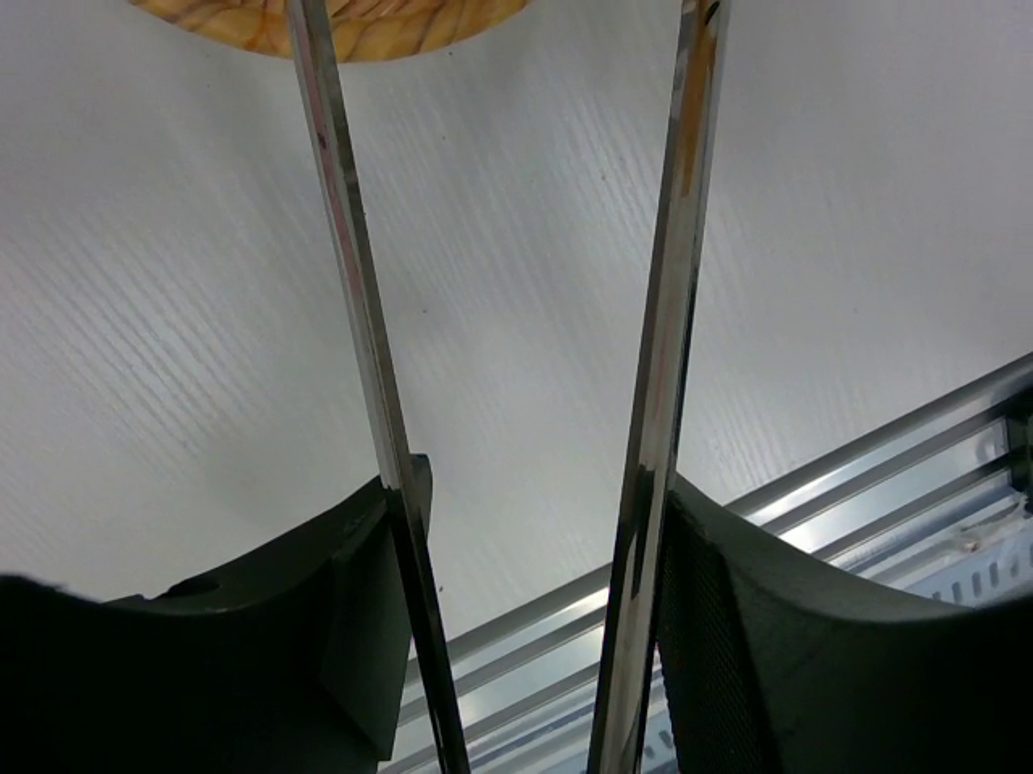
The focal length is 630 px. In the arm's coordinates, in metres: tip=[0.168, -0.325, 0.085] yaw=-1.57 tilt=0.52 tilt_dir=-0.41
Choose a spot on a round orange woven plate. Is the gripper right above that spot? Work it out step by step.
Round orange woven plate: pixel (375, 31)
Where the gripper would land: (484, 364)
Offset right in the picture ≈ -0.026 m
Offset up in the picture ≈ 0.096 m
Picture right, in the arm's axes = (cos(yaw), sin(yaw)) = (cos(-1.57), sin(-1.57)) = (0.001, -1.000)
Picture up, in the arm's axes = (-sin(yaw), cos(yaw)) = (1.000, 0.001)
Move = offset right * picture right + offset up * picture up = -0.026 * (0.001, -1.000) + 0.096 * (1.000, 0.001) = (0.096, 0.026) m
Goal = tip + move = (0.168, -0.325) + (0.096, 0.026) = (0.264, -0.299) m
Length of the move = sqrt(0.096^2 + 0.026^2) = 0.099 m
Lined up (within 0.02 m)? 0.099 >= 0.02, so no
